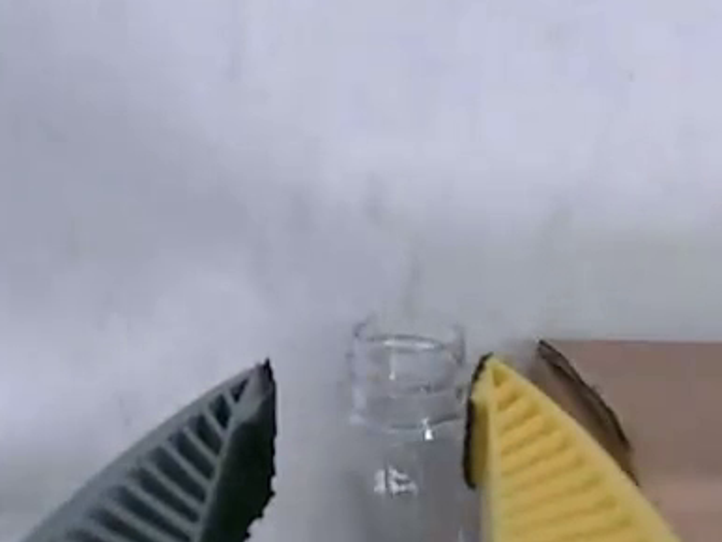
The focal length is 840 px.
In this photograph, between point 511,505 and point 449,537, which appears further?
point 449,537

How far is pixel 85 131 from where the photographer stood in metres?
0.146

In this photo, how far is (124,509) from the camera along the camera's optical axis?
10.1 centimetres

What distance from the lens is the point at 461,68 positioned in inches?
5.75

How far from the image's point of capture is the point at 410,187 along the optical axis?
15.0cm

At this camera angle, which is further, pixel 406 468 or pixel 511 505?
pixel 406 468

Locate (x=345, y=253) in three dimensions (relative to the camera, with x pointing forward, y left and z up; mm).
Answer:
(152, 3, 3)

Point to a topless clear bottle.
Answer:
[406, 376]

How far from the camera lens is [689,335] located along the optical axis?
15.8 cm

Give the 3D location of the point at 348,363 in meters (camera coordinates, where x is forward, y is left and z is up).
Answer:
(0.156, 0.002, -0.017)

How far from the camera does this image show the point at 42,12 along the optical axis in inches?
5.59

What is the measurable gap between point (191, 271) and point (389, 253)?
36mm

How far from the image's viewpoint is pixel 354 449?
6.27 inches

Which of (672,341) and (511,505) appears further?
(672,341)

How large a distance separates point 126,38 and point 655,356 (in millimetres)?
109

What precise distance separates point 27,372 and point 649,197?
0.117 meters

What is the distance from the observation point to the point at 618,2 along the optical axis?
14.5 centimetres

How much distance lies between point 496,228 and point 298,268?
0.120ft
